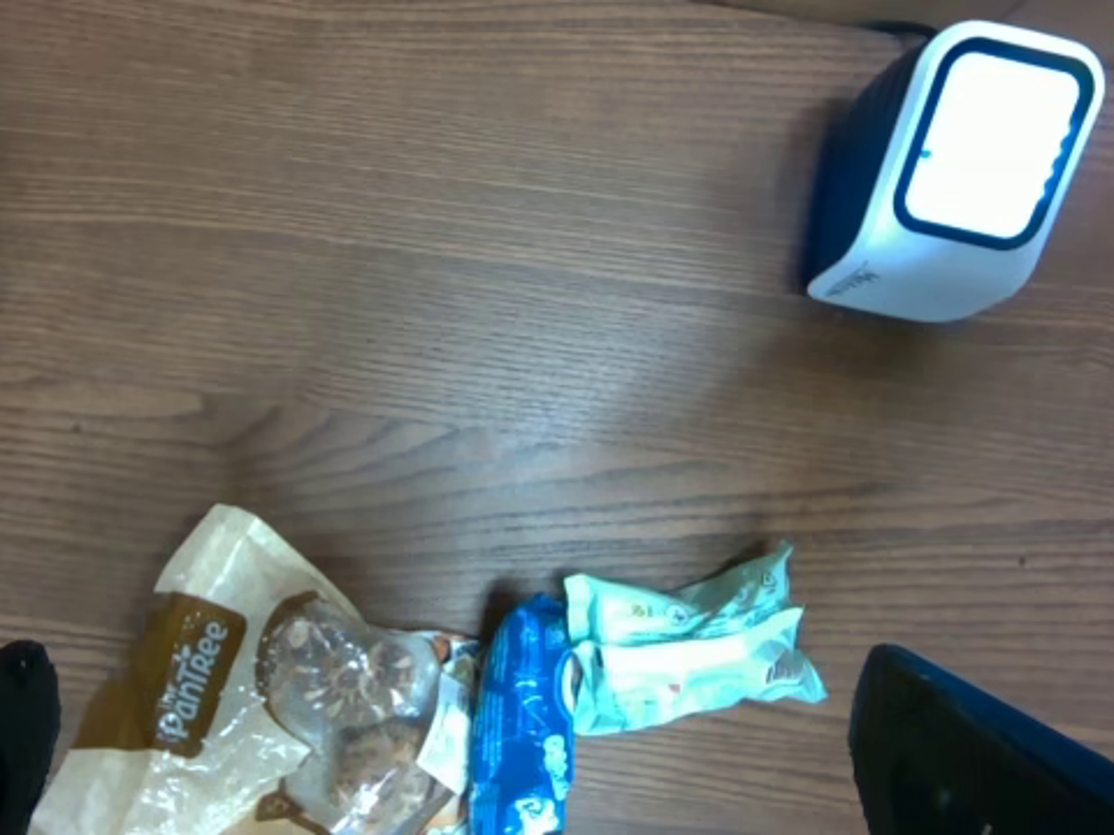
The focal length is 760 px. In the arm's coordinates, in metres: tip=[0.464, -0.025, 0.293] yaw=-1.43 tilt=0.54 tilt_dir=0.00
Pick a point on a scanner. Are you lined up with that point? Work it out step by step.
Scanner: at (955, 172)
Spot straight below the gripper: (392, 528)
Gap right in the image ≈ 0.253 m
Gap up in the image ≈ 0.169 m
Image right, in the arm's axes = (cos(yaw), sin(yaw)) = (cos(-1.43), sin(-1.43)) = (0.140, -0.990)
Image up, in the arm's axes = (-sin(yaw), cos(yaw)) = (0.990, 0.140)
Move = gap right × image right + gap up × image up = 0.253 × (0.140, -0.990) + 0.169 × (0.990, 0.140) = (0.203, -0.227) m
Target = tip + move = (0.464, -0.025) + (0.203, -0.227) = (0.667, -0.252) m
Length of the move = √(0.203² + (-0.227)²) = 0.305 m
Lined up (within 0.02 m)? 0.305 ≥ 0.02, so no
